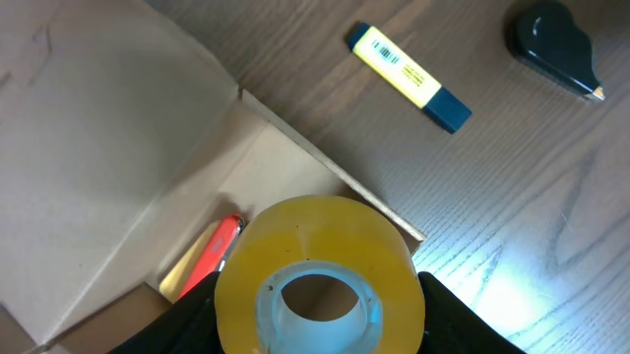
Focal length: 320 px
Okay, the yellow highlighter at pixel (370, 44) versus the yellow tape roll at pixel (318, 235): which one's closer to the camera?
The yellow tape roll
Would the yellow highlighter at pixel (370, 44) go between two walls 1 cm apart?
No
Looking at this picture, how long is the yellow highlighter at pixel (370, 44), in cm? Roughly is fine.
12 cm
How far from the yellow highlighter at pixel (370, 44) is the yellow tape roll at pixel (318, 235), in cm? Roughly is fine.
22 cm
